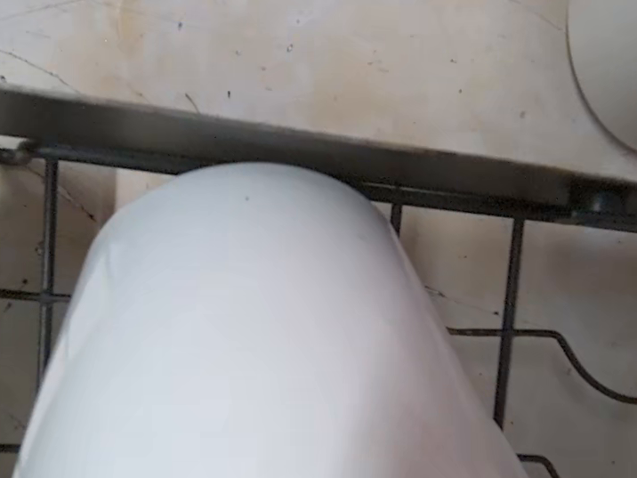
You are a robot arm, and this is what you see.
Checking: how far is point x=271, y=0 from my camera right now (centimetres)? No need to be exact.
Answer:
18
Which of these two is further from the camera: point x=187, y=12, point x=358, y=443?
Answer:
point x=187, y=12
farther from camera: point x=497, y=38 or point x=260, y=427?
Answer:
point x=497, y=38
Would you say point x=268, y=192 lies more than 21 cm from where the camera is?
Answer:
No
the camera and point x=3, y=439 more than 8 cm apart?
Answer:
Yes
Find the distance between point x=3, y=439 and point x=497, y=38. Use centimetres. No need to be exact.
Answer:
19
